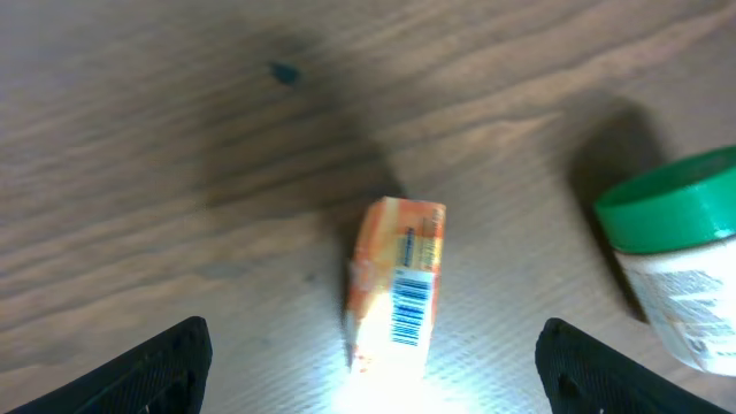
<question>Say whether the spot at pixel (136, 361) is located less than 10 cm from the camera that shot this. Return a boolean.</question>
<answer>true</answer>
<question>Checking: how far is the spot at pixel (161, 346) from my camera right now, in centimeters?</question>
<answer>Estimated at 7.9 cm.</answer>
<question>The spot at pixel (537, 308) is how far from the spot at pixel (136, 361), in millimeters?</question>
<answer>It's about 186 mm.</answer>
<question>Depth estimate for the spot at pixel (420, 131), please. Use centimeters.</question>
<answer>The spot at pixel (420, 131) sits about 19.9 cm away.</answer>
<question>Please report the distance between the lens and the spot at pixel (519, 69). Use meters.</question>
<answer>0.207 m from the camera.</answer>
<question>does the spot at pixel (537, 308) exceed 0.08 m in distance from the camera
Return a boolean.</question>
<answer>true</answer>
